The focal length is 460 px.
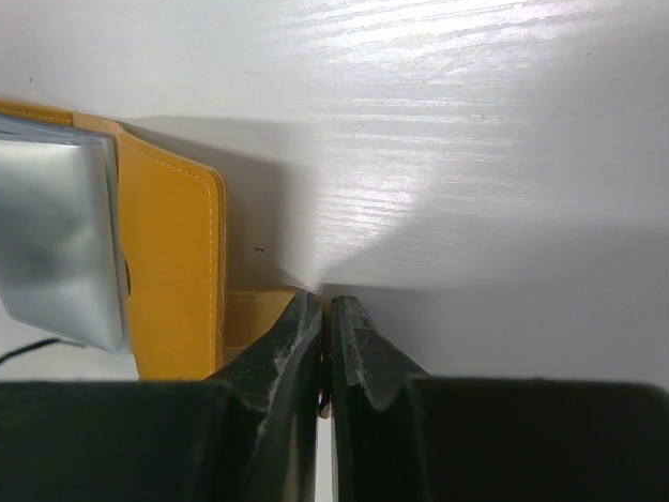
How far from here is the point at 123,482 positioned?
29 millimetres

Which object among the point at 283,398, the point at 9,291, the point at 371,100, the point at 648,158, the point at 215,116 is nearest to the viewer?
the point at 283,398

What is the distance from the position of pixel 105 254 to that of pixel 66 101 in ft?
0.200

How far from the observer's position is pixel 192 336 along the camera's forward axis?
14.7 cm

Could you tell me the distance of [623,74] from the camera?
9.9 centimetres

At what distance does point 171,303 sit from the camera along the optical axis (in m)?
0.151

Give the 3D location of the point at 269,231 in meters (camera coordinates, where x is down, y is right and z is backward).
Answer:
(-0.007, -0.022, -0.155)

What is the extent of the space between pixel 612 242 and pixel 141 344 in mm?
160

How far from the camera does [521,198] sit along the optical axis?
0.383 ft

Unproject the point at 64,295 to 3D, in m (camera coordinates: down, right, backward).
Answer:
(0.019, -0.113, -0.193)

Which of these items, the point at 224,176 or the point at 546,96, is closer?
the point at 546,96

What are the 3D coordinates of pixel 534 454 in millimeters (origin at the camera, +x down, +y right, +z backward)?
(13, 13, -30)

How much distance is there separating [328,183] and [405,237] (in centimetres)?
2.8

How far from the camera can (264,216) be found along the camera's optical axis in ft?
0.505

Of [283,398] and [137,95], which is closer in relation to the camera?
[283,398]

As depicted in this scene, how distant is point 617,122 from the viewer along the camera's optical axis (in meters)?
0.102

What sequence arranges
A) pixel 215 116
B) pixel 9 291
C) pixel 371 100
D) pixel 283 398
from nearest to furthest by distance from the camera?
pixel 283 398 → pixel 371 100 → pixel 215 116 → pixel 9 291

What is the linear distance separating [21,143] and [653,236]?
20.1cm

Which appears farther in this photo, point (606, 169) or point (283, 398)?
point (606, 169)

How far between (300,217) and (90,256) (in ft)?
0.300

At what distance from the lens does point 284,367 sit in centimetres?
8.6

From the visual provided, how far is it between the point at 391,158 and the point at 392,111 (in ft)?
0.041

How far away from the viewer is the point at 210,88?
0.146m
